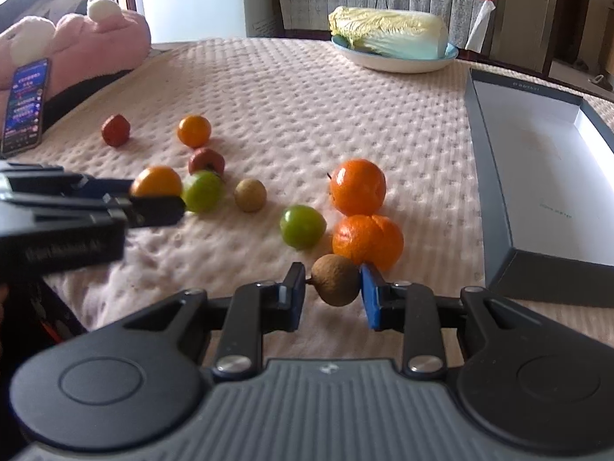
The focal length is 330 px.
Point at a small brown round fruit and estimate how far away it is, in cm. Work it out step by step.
Position in the image: (334, 273)
Endpoints: (316, 260), (355, 298)
Apparent span = sqrt((355 - 316)^2 + (298 - 260)^2) = 54 px
Physical span: about 2.3 cm
Depth = focal length * physical span / apparent span = 330 * 2.3 / 54 = 14.1 cm
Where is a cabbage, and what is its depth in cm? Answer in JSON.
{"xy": [412, 35], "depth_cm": 42.6}
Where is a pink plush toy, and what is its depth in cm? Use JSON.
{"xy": [109, 41], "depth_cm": 40.2}
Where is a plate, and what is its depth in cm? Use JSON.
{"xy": [380, 63], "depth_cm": 42.5}
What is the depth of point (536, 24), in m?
1.592
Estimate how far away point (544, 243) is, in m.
0.198
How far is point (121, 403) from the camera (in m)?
0.038
